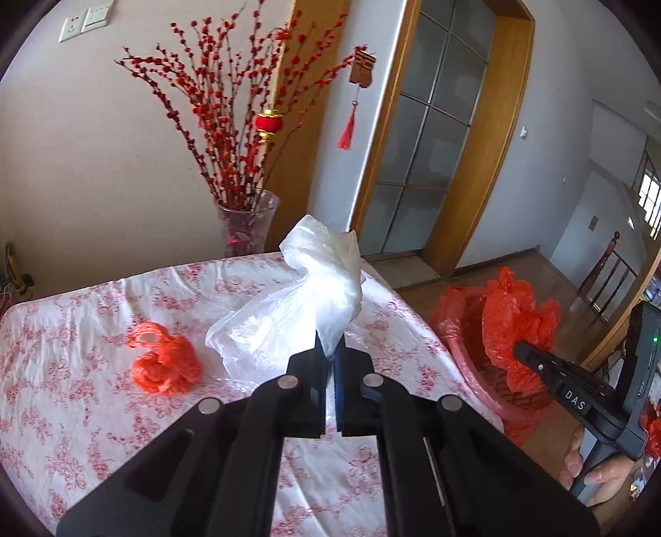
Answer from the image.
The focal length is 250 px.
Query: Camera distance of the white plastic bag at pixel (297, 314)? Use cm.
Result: ~12.7 cm
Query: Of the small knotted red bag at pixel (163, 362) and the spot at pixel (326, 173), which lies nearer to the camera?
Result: the small knotted red bag at pixel (163, 362)
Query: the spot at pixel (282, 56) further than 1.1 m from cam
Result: no
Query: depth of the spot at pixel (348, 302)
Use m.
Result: ~0.116 m
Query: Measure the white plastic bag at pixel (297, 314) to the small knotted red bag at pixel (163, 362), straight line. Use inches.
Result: ~5.6 in
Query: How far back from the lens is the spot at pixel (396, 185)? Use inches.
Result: ~53.7 in
